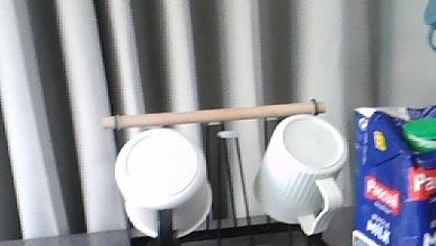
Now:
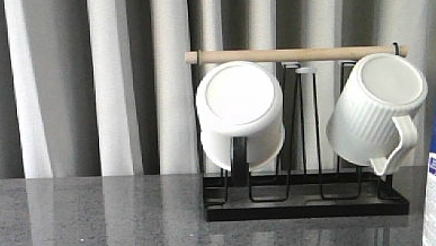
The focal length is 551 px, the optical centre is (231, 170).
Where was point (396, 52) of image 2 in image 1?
[314, 111]
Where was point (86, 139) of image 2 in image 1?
[3, 201]
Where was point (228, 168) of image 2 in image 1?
[155, 237]
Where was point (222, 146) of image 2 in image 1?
[148, 218]
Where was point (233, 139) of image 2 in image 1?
[158, 212]
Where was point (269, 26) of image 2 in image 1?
[191, 77]
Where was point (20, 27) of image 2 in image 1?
out of view
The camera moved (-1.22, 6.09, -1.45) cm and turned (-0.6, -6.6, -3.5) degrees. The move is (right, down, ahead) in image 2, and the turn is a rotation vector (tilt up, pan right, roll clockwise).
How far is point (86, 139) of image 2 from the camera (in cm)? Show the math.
Match in image 1: (3, 201)
Lens distortion: small
Without the rotation = (3, 201) rotated by (0.6, 6.6, 3.5) degrees = (73, 183)
Shift in y = 183 - 139 = 44 px
Pixels from centre = 183 - 170 = 13 px
Depth = (focal length * move down - pixels from centre * move ahead) / shift = (551 * 6.09 - 13 * (-1.45)) / 44 = (3355.59 - (-18.85)) / 44 = 3374.44 / 44 = 76.7 cm
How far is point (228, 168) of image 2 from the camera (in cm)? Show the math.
Match in image 1: (155, 237)
Lens distortion: small
Without the rotation = (155, 237) rotated by (0.6, 6.6, 3.5) degrees = (215, 228)
Shift in y = 228 - 168 = 60 px
Pixels from centre = 228 - 170 = 58 px
Depth = (focal length * move down - pixels from centre * move ahead) / shift = (551 * 6.09 - 58 * (-1.45)) / 60 = (3355.59 - (-84.1)) / 60 = 3439.69 / 60 = 57.3 cm
